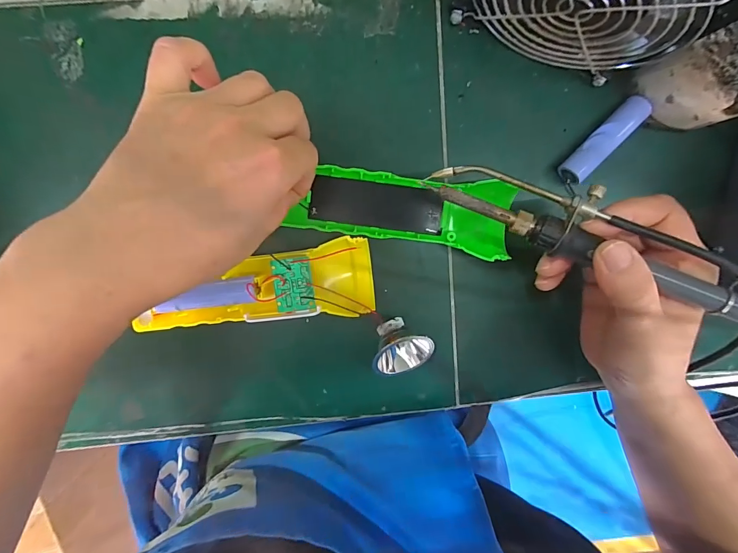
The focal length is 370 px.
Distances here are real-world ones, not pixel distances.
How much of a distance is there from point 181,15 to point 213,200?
0.163 m

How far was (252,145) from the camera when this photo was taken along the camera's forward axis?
0.169 metres

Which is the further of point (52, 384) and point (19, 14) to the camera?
point (19, 14)

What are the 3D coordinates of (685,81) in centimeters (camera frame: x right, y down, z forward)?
(18.6, -11.5, 21.9)

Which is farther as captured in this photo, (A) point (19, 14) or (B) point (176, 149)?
(A) point (19, 14)

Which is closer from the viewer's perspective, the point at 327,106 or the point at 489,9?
the point at 489,9

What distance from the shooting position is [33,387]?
14.7cm

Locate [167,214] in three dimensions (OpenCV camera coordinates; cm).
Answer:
(-8.3, -2.6, 15.4)

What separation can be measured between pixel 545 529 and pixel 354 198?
25.0 centimetres

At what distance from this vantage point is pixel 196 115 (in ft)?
0.561

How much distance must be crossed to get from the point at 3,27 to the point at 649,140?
444 mm

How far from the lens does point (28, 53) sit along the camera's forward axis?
23.5 cm

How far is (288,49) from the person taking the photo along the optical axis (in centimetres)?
24.5

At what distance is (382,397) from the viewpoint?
0.287 meters

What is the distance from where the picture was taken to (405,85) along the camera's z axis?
25.1 centimetres

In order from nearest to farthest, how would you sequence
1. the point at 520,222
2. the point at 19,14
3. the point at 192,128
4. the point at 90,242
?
the point at 90,242
the point at 192,128
the point at 520,222
the point at 19,14

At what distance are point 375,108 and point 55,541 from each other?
0.682m

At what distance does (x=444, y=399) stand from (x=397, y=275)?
103 millimetres

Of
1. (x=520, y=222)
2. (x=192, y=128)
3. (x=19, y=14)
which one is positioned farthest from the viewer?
(x=19, y=14)

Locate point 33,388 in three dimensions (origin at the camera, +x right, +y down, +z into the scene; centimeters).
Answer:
(-13.3, 4.4, 14.8)

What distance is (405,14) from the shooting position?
245 millimetres

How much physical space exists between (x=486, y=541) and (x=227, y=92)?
242mm

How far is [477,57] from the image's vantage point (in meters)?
0.251
